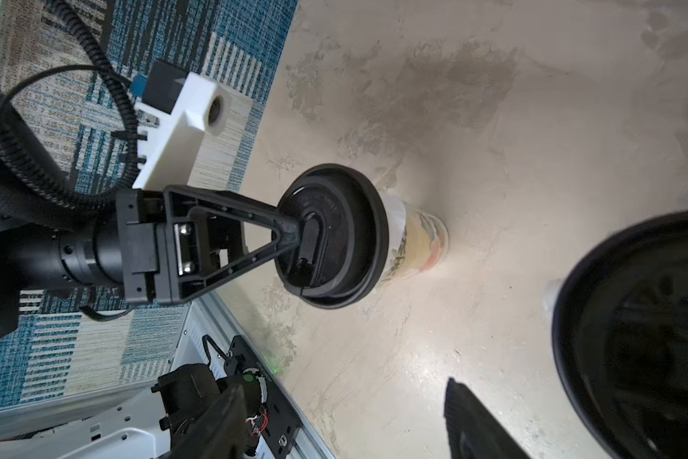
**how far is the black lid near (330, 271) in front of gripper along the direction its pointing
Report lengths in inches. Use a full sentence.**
Ignoring sideways offset, the black lid near (330, 271) is ahead of the fingertips along the gripper's pointing direction by 3.8 inches.

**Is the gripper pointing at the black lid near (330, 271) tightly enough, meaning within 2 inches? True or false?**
true

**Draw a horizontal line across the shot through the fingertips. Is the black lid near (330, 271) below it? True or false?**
False.

